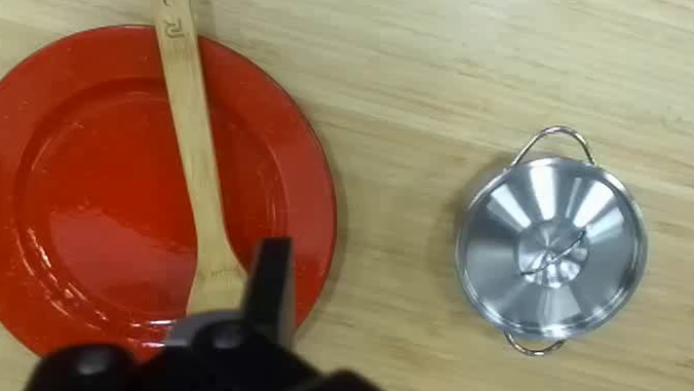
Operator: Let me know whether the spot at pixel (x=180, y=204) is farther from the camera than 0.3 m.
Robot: Yep
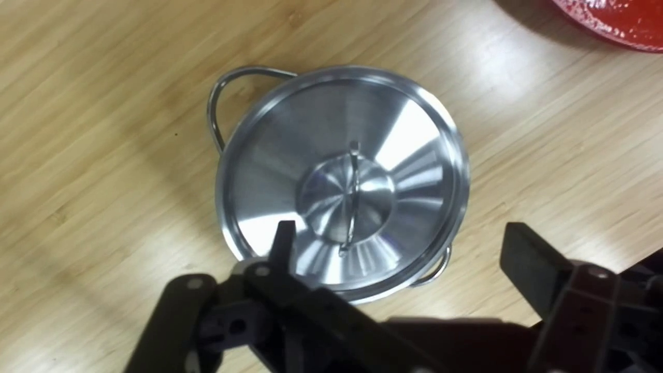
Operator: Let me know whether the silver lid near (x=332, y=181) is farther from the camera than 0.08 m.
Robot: Yep
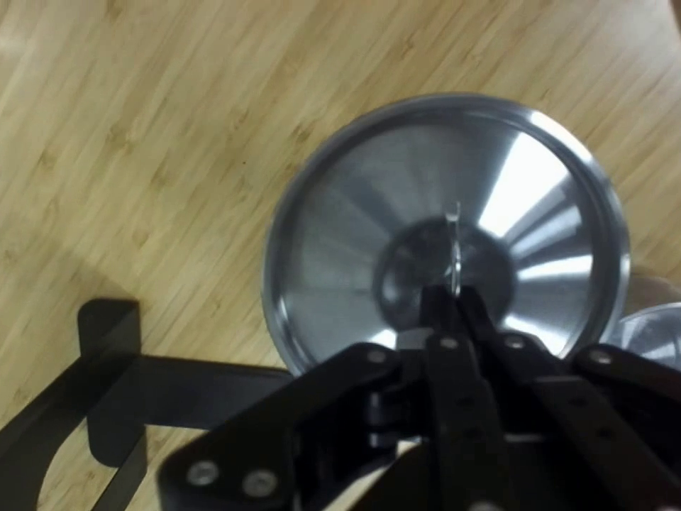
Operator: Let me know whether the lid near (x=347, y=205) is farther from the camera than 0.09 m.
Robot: Yep
